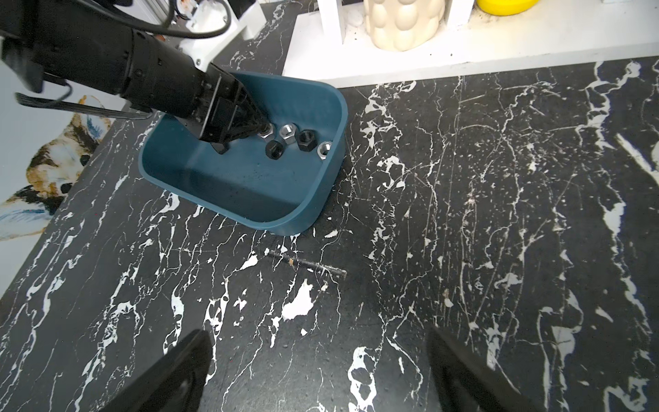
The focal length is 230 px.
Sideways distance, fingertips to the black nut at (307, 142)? Roughly 1.8 cm left for the black nut at (307, 142).
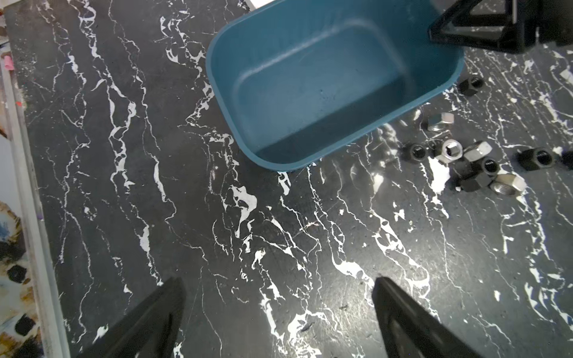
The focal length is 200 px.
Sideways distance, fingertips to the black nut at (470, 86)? Roughly 23.6 cm right for the black nut at (470, 86).
